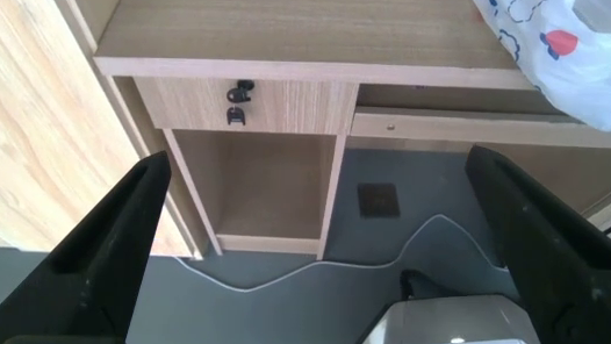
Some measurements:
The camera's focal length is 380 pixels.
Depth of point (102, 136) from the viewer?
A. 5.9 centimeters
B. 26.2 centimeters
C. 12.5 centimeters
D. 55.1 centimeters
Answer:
D. 55.1 centimeters
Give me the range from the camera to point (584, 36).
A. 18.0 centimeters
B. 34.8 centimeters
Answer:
B. 34.8 centimeters
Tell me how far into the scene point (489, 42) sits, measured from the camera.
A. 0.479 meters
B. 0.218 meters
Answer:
A. 0.479 meters
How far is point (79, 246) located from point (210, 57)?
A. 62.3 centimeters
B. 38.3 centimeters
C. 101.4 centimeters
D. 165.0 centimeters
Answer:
B. 38.3 centimeters
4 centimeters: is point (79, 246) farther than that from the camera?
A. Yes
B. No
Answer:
A. Yes
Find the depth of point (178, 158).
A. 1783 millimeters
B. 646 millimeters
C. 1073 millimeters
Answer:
B. 646 millimeters
